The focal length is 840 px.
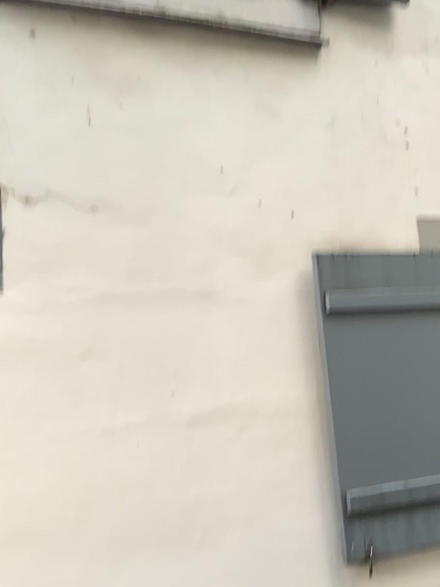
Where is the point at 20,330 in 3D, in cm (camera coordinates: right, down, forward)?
(-68, 13, 288)

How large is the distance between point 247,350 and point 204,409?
0.29m

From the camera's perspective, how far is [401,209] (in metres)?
3.69

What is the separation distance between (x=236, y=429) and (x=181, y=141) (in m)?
1.13

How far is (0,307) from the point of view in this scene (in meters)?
2.86

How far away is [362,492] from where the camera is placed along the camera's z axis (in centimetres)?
331

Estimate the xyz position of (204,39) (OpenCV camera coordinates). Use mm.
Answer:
(-62, -1031, 3381)

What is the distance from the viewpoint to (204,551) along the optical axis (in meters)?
3.05

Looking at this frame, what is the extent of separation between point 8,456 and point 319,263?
55.7 inches

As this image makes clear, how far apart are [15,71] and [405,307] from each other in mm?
1826

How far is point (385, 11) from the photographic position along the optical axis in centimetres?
384

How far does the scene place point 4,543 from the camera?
274 centimetres

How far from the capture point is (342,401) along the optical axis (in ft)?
10.9

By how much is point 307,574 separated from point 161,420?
0.82 metres

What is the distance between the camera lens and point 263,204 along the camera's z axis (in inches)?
133

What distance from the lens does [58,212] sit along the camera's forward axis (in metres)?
3.01

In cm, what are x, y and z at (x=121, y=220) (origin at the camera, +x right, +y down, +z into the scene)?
(-36, -27, 311)
